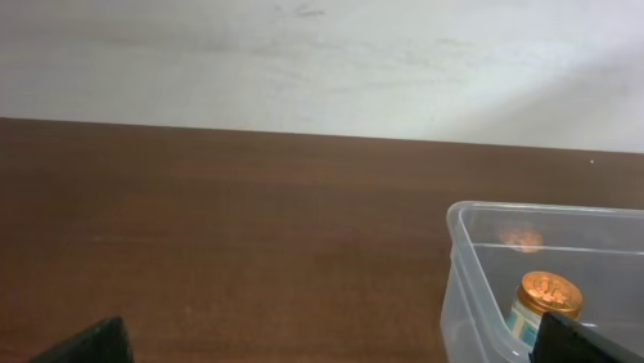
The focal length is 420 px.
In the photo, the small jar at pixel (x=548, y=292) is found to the right of the gripper.
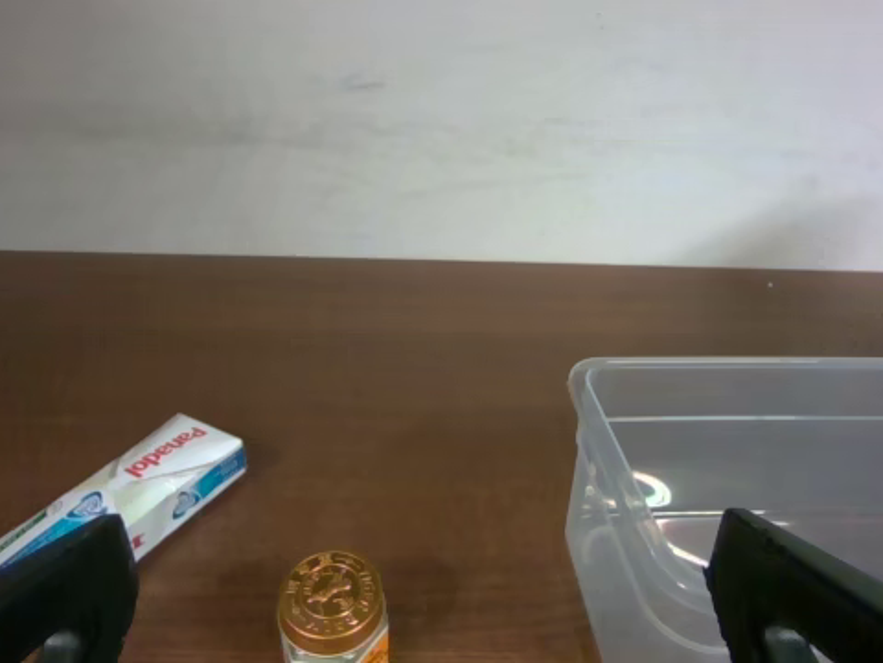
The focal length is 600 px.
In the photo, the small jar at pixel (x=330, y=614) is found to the left of the gripper.
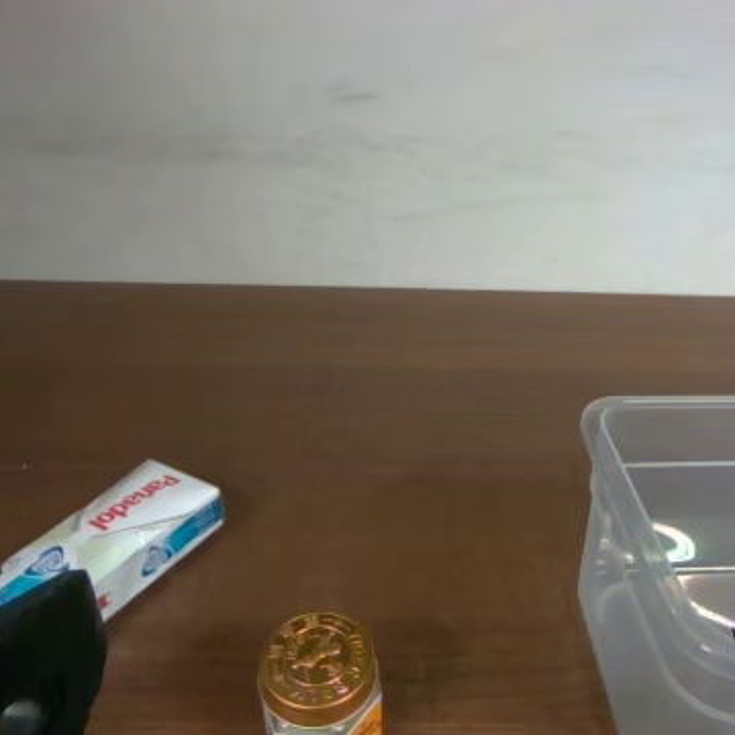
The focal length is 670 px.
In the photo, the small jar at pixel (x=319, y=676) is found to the left of the gripper.
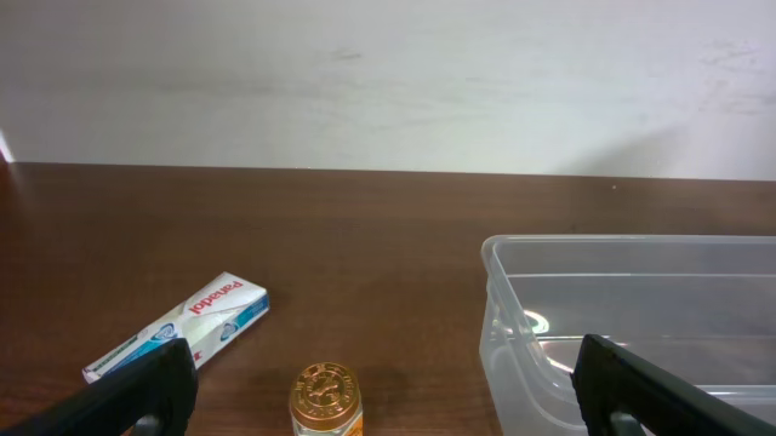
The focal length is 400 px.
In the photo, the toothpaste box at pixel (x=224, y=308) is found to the left of the gripper.
